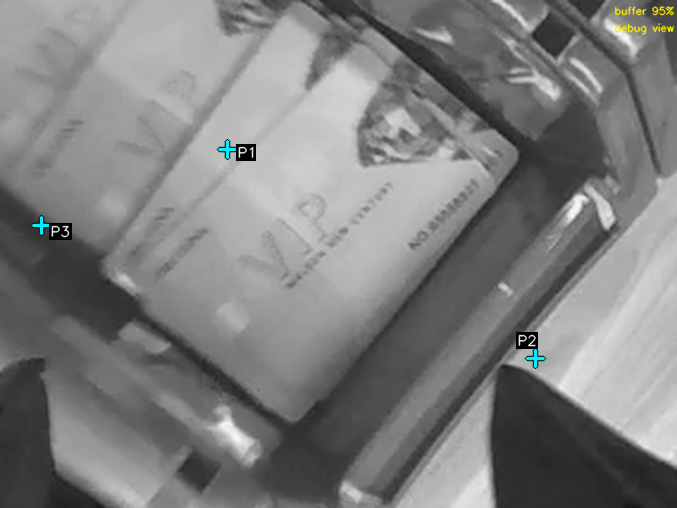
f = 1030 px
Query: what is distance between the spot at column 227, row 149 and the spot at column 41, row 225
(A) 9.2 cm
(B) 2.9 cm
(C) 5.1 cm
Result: C
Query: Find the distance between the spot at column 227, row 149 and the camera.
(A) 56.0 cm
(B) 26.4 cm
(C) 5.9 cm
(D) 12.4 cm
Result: B
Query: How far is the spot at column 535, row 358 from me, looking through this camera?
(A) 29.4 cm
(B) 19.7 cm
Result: A
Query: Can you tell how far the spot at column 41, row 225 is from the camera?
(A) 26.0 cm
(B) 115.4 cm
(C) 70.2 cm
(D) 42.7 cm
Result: A
